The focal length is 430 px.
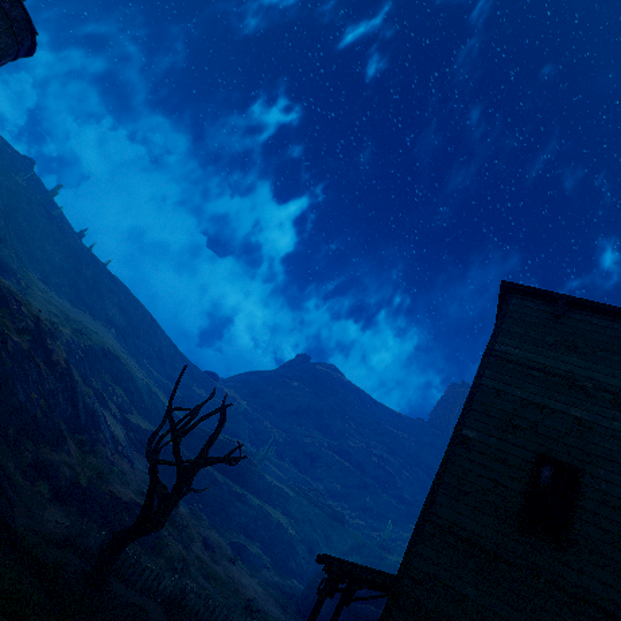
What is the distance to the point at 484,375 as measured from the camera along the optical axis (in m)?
9.63

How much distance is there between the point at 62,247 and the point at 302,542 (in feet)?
199

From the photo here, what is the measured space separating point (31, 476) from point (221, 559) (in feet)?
51.6

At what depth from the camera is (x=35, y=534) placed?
14126mm

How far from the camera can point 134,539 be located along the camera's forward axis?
12.8 m

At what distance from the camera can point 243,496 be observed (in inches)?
2060

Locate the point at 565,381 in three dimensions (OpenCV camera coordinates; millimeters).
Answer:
(5557, 1553, 9066)

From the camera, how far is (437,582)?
7.51 meters

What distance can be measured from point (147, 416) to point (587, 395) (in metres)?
56.1

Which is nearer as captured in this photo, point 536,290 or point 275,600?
point 536,290

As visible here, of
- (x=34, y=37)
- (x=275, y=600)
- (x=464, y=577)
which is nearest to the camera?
(x=464, y=577)

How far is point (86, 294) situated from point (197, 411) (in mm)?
71892

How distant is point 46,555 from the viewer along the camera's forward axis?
42.1 ft

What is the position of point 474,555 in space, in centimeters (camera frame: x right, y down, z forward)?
(297, 440, 759)

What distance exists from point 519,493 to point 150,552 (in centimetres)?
1990

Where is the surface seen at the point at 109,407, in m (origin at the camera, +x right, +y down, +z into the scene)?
(-19.79, 9.66, 44.18)

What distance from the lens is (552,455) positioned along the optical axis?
8240 millimetres

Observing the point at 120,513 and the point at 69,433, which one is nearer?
the point at 120,513

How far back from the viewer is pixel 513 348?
9874 mm

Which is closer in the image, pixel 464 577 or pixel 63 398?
pixel 464 577

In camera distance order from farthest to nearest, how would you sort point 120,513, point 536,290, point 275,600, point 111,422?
1. point 111,422
2. point 275,600
3. point 120,513
4. point 536,290

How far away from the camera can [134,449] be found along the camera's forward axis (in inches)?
1695

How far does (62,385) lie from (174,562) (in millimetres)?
12906
